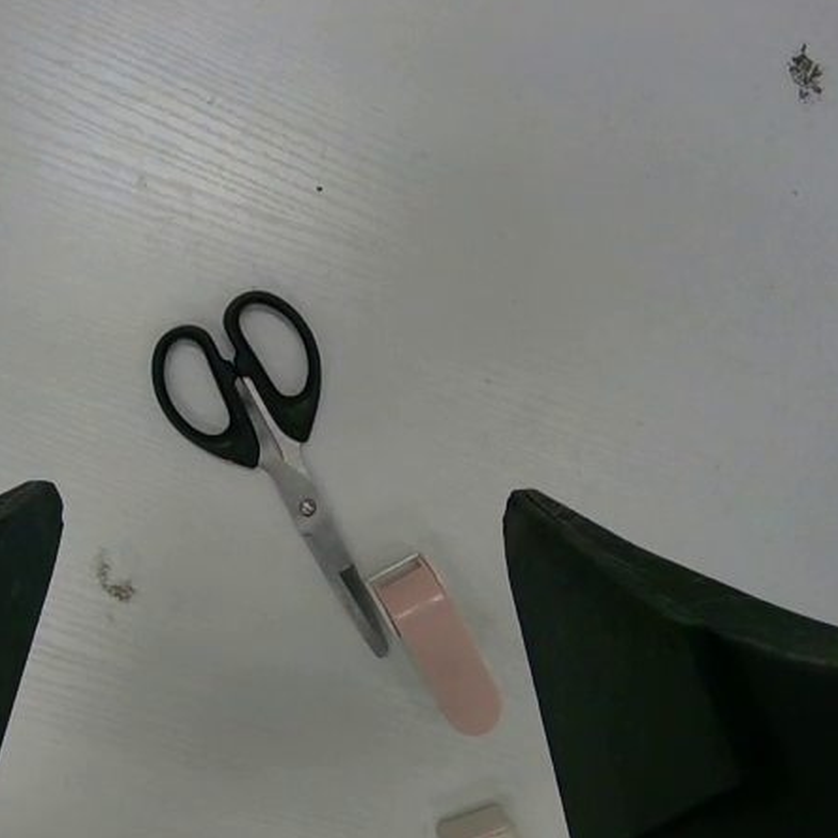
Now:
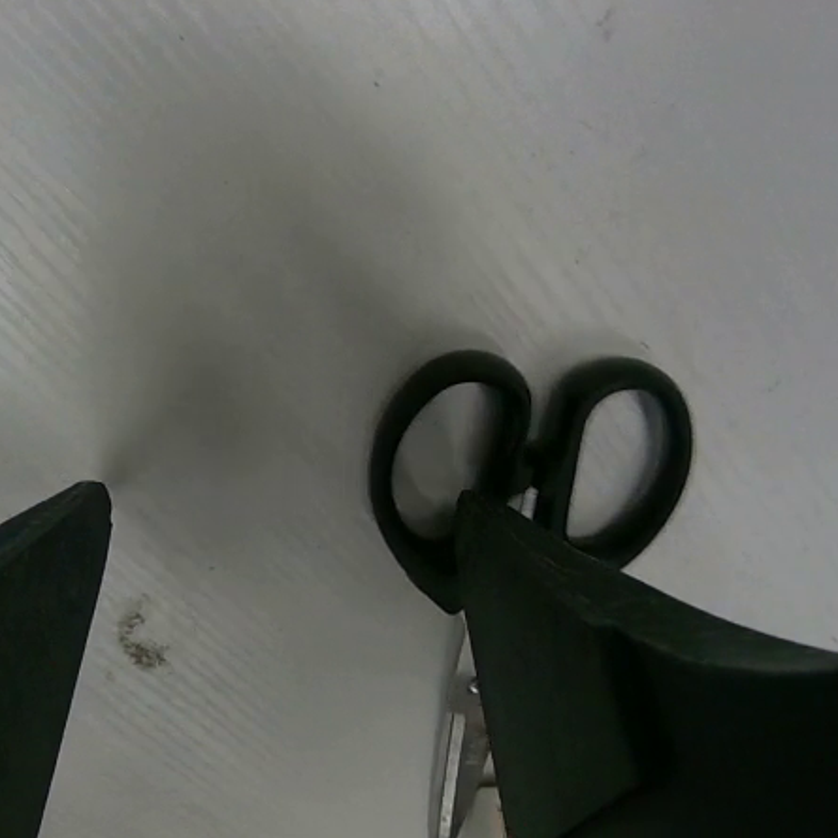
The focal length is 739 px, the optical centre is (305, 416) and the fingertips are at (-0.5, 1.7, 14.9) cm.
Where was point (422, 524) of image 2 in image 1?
[213, 429]
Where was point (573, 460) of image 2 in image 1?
[250, 356]
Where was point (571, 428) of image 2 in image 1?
[235, 341]
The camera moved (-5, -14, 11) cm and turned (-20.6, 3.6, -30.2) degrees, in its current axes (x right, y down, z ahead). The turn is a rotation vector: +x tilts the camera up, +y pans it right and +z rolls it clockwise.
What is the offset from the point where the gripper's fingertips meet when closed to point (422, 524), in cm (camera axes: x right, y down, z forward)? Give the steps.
In image 1: (213, 429)
Lens distortion: small
Without the rotation = (213, 429) rotated by (20.6, -3.6, 30.2) degrees = (238, 98)
Shift in y = 98 - 524 = -426 px
Pixels from centre = 98 - 416 = -318 px
Depth = (focal length * move down - pixels from centre * move ahead) / shift = (739 * (-14) - (-318) * 11) / (-426) = (-10346 - (-3498)) / (-426) = -6848 / (-426) = 16.1 cm
Right of the camera = (x - centre x) * depth / focal length = (422 - 305) * 16.1 / 739 = 2.5 cm
Down from the camera = (y - centre y) * depth / focal length = (524 - 416) * 16.1 / 739 = 2.4 cm
Offset = (right, down, depth) - fingertips = (2.5, 2.4, 16.1) - (-0.5, 1.7, 14.9) = (3.0, 0.7, 1.2) cm
Between the fingers? maybe
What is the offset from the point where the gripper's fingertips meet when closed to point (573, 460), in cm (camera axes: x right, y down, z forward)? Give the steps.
In image 1: (250, 356)
Lens distortion: small
Without the rotation = (250, 356) rotated by (20.6, -3.6, 30.2) degrees = (313, 44)
Shift in y = 44 - 460 = -416 px
Pixels from centre = 44 - 416 = -372 px
Depth = (focal length * move down - pixels from centre * move ahead) / shift = (739 * (-14) - (-372) * 11) / (-416) = (-10346 - (-4092)) / (-416) = -6254 / (-416) = 15.0 cm
Right of the camera = (x - centre x) * depth / focal length = (573 - 305) * 15.0 / 739 = 5.4 cm
Down from the camera = (y - centre y) * depth / focal length = (460 - 416) * 15.0 / 739 = 0.9 cm
Offset = (right, down, depth) - fingertips = (5.4, 0.9, 15.0) - (-0.5, 1.7, 14.9) = (5.9, -0.8, 0.1) cm
Between the fingers? no
